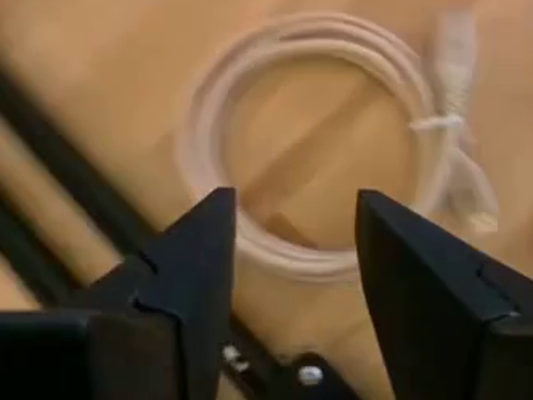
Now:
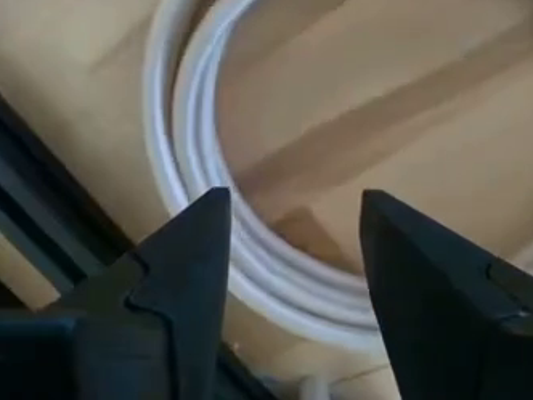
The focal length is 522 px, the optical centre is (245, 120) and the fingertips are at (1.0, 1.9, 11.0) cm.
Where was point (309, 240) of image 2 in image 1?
[285, 232]
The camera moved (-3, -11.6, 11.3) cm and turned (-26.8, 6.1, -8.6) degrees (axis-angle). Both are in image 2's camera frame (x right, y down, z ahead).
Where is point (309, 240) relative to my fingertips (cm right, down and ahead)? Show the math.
Same point in image 1: (285, 232)
Lens distortion: small
With the camera's turn undone = (285, 232) rotated by (26.8, -6.1, 8.6) degrees = (230, -16)
Disparity in y = -16 - 240 = -256 px
Pixels from centre = -16 - 120 = -136 px
Depth = (focal length * move down - pixels from centre * move ahead) / disparity = (522 * (-11.6) - (-136) * 11.3) / (-256) = (-6055.2 - (-1536.8)) / (-256) = -4518.4 / (-256) = 17.6 cm
Right of the camera = (x - centre x) * depth / focal length = (309 - 245) * 17.6 / 522 = 2.2 cm
Down from the camera = (y - centre y) * depth / focal length = (240 - 120) * 17.6 / 522 = 4.0 cm
From the fingertips = (right, down, depth) - fingertips = (2.2, 4.0, 17.6) - (1.0, 1.9, 11.0) = (1.2, 2.1, 6.6) cm
Between the fingers? no
